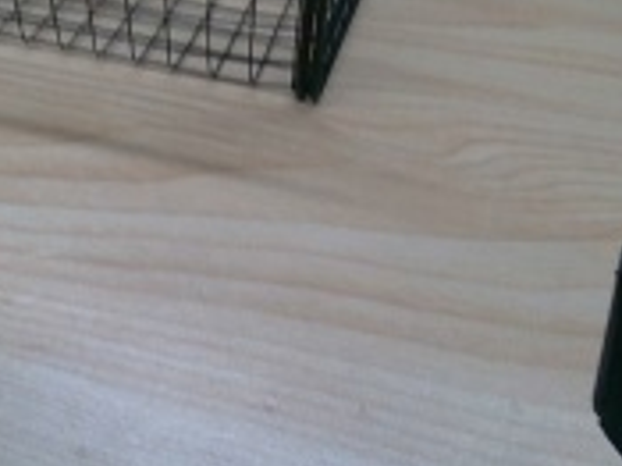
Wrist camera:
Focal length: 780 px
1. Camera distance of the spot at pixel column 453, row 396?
173 mm.
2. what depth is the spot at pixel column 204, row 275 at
190 mm.
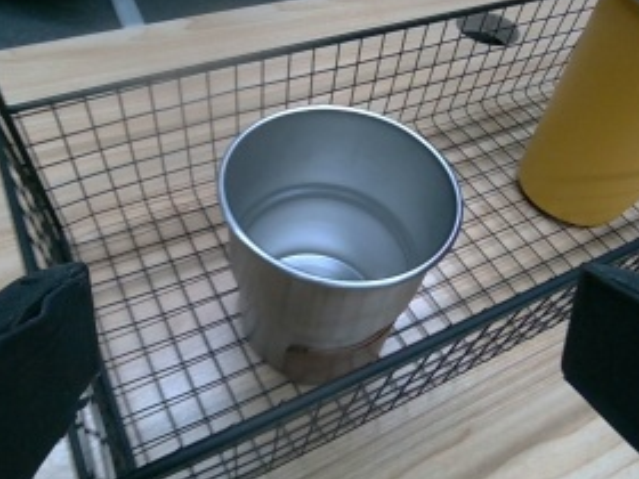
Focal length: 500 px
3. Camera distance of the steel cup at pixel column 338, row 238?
234 mm.
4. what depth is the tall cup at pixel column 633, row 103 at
216 mm.
